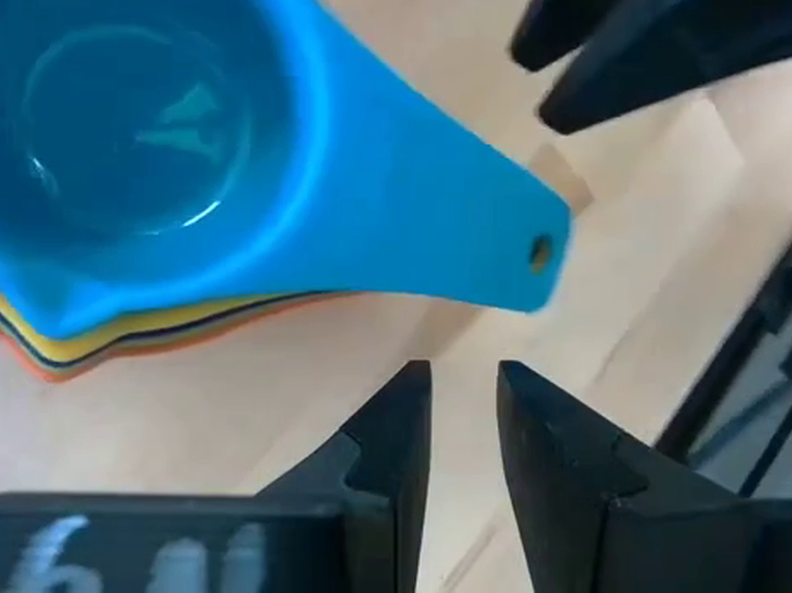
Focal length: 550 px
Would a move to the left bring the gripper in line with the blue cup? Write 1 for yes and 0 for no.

1

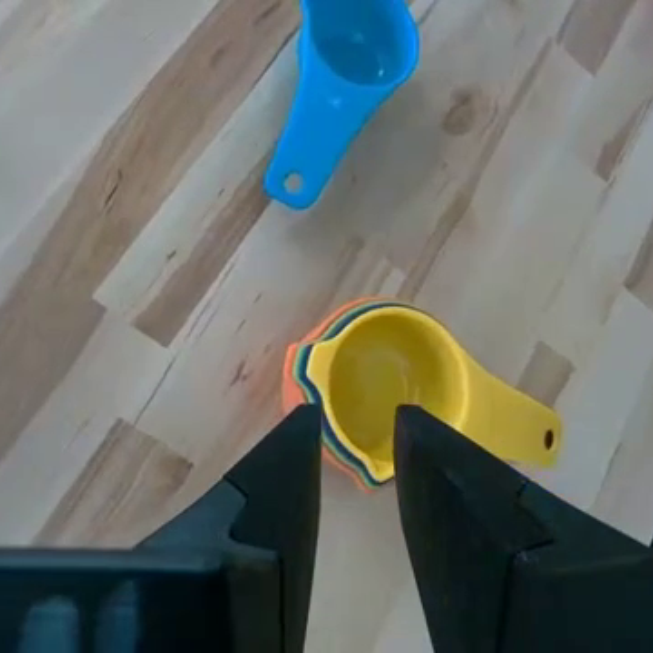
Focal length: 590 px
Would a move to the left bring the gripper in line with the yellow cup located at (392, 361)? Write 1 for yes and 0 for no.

0

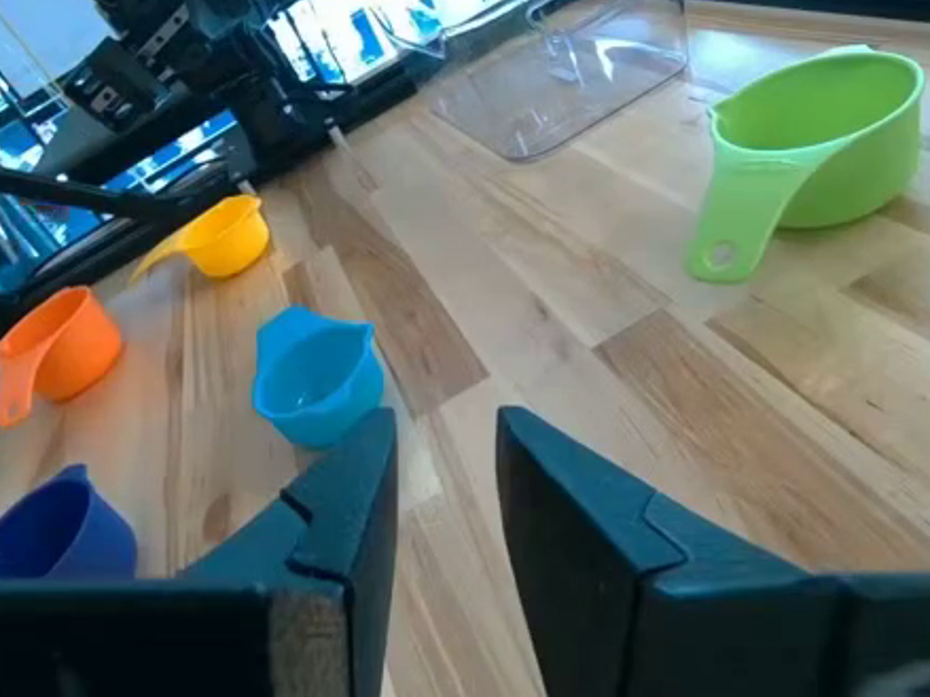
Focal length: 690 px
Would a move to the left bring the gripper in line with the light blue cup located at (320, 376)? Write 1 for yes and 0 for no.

1

